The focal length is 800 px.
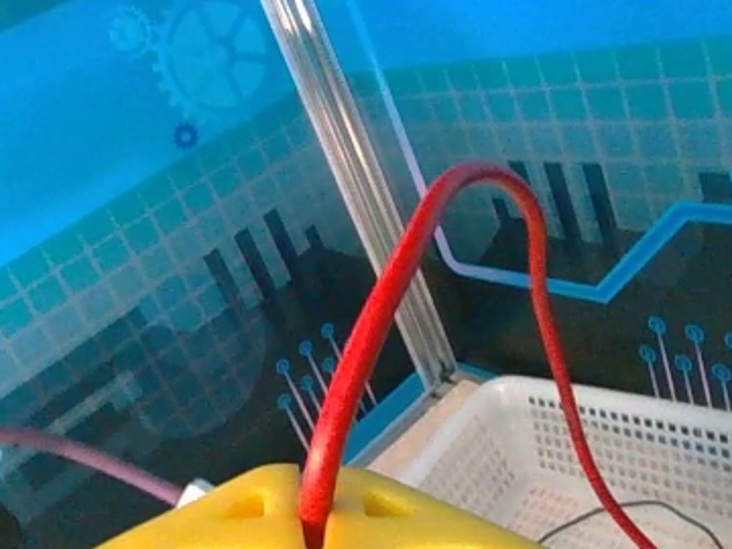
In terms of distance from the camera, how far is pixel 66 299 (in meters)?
0.769

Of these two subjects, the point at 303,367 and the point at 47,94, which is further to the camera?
the point at 303,367

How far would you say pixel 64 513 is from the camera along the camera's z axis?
2.624 feet

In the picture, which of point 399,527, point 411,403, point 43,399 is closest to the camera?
point 399,527

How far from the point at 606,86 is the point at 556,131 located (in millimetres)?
76

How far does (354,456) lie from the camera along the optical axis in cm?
99.3

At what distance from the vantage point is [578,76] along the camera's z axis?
0.674 metres

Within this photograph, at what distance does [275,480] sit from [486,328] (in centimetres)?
91.2

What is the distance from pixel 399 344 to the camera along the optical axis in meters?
1.058

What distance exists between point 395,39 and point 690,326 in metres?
0.393

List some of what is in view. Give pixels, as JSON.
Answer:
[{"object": "red cable", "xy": [409, 238]}]

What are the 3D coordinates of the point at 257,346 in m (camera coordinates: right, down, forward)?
(-0.126, 0.082, 0.917)

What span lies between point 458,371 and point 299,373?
0.755 ft

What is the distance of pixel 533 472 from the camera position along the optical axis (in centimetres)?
82.3

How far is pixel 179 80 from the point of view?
0.808 m

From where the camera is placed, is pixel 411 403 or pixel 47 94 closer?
pixel 47 94

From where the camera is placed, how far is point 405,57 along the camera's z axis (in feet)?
2.657

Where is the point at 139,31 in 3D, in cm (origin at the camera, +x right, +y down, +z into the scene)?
(-22.9, -24.5, 77.2)
